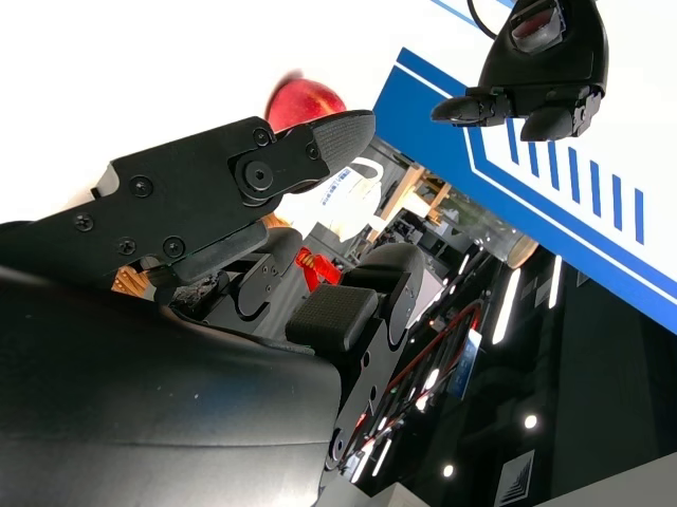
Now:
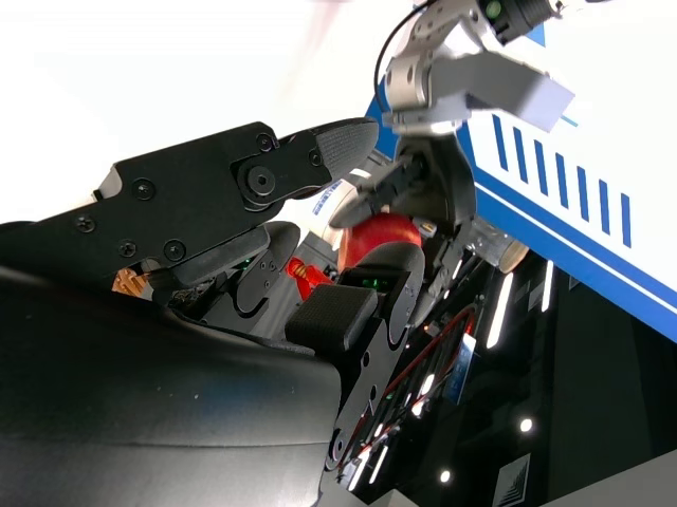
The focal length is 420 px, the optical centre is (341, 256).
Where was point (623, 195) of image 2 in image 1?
[637, 191]
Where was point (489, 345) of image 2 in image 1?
[494, 341]
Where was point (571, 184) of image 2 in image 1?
[584, 178]
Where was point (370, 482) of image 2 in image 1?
[373, 474]
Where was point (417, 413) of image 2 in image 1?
[421, 407]
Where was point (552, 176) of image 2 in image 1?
[564, 171]
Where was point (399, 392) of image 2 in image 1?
[403, 386]
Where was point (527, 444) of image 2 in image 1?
[531, 440]
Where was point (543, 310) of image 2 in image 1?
[550, 306]
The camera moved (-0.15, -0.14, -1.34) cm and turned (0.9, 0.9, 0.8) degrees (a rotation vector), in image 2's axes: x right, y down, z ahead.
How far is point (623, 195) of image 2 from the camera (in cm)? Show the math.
In image 1: (637, 191)
Lens distortion: small
Corrected for the turn = (637, 191) rotated by (-0.9, -0.9, -0.8) degrees = (626, 194)
Disparity in x = 626 − 623 = 3 px, too small to triangulate
Depth by eye ≈ 106.3 cm
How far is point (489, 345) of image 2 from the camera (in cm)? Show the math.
In image 1: (494, 341)
Lens distortion: small
Corrected for the turn = (494, 341) rotated by (-0.9, -0.9, -0.8) degrees = (488, 345)
Disparity in x = 488 − 489 = -1 px, too small to triangulate
Depth by eye ≈ 469.4 cm
